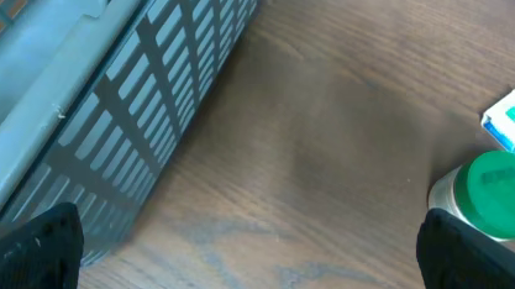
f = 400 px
[request] Side offset from my fingertips to the green-lidded jar?
[reply] 7.3 in to the right
[request] What's the distance from my viewpoint to the green-lidded jar?
[reply] 12.0 in
